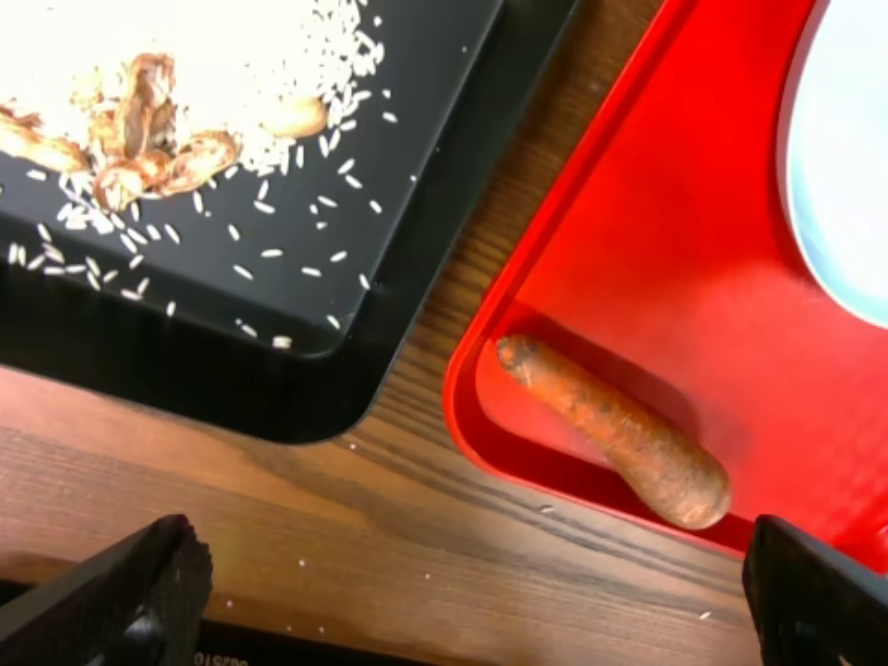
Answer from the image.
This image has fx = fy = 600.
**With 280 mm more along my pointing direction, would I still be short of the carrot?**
no

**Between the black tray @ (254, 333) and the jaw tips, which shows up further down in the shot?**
the jaw tips

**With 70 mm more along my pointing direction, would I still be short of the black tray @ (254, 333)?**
yes

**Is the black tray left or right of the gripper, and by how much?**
80 mm to the left

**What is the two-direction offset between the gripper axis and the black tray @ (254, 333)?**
80 mm to the left, 23 mm down

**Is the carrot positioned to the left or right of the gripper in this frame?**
right

